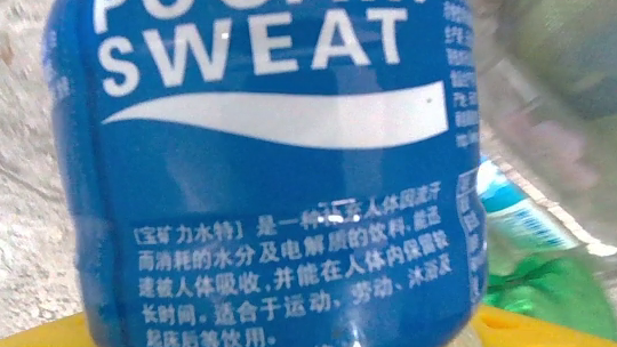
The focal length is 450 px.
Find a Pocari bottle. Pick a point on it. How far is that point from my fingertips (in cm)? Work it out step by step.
Where the fingertips would meet: pixel (297, 325), depth ≈ 9.3 cm
Pocari bottle: pixel (263, 156), depth ≈ 5.4 cm
Forward = object depth - fingertip depth = 5.4 - 9.3 = -3.9 cm
Right of the fingertips ≈ -0.5 cm
Down from the fingertips ≈ -3.5 cm
Distance = √(forward² + right² + down²) = √((-3.9)² + (-0.5)² + (-3.5)²) = 5.3 cm
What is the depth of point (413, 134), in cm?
6.0
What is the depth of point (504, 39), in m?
0.223
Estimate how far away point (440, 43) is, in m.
0.063
